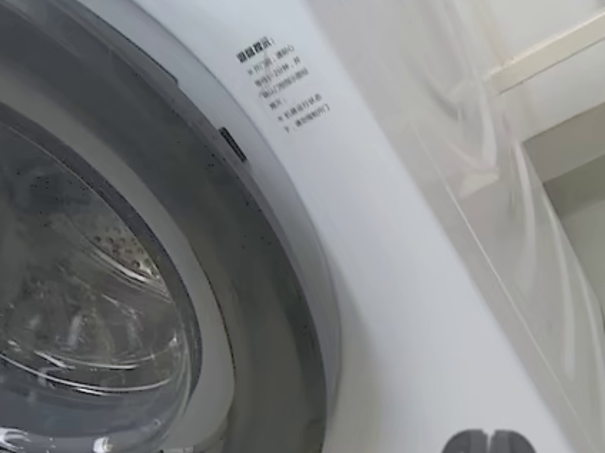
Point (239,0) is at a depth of 38 cm.
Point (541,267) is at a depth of 59 cm.
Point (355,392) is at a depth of 48 cm.
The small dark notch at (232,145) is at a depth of 38 cm.
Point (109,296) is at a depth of 55 cm.
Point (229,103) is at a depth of 41 cm.
